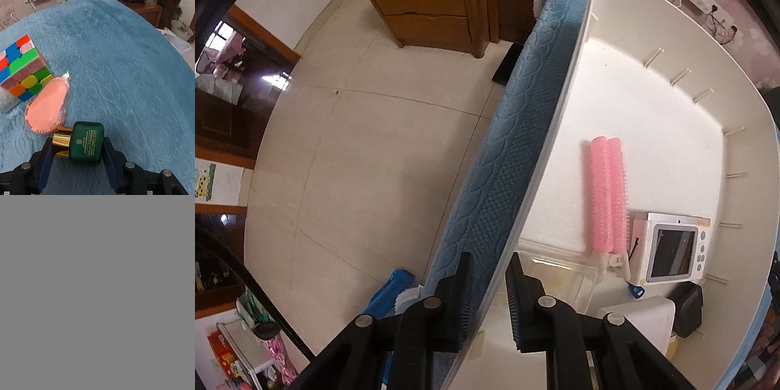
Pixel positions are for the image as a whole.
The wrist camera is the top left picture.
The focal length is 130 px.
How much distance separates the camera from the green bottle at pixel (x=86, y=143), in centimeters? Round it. Roughly 9 cm
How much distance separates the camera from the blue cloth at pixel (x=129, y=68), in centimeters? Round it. Roughly 17 cm
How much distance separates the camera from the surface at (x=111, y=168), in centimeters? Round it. Roughly 7 cm
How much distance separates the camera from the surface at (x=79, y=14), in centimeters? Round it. Roughly 23 cm
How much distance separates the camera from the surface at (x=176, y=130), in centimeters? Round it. Roughly 13 cm
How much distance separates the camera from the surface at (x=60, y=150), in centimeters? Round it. Roughly 9 cm
